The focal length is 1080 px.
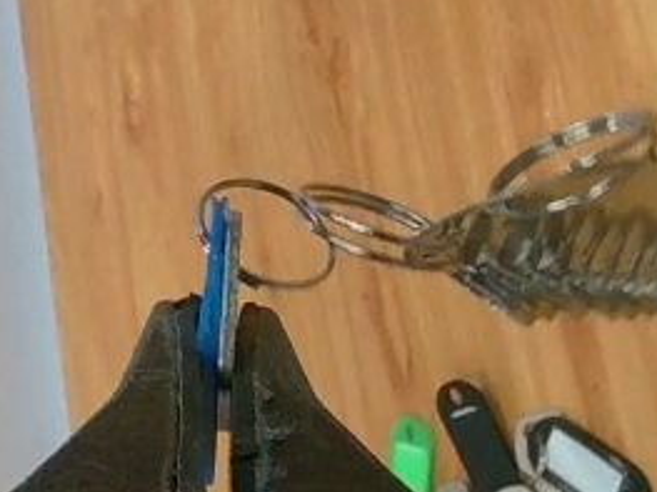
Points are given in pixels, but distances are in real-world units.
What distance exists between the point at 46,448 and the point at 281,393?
2.146 ft

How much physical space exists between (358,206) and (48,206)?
13.82 inches

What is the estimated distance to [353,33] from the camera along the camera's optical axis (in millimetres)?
460

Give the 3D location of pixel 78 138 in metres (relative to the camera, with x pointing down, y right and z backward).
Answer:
(-0.070, -0.163, -0.690)

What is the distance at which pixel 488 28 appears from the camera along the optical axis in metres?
0.397

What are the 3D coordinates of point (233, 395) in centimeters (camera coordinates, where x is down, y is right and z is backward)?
(1.5, -1.0, -11.1)

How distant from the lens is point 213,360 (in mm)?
121

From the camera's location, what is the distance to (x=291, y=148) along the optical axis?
0.499 meters

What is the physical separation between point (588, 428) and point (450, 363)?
6.7cm

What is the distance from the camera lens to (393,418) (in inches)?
17.53

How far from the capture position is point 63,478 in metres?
0.087

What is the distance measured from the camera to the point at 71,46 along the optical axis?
69.7 centimetres

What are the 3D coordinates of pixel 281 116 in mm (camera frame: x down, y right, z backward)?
(-61, -23, -504)

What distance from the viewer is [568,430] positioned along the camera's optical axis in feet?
1.210

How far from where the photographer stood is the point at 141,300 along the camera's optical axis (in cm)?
62.4
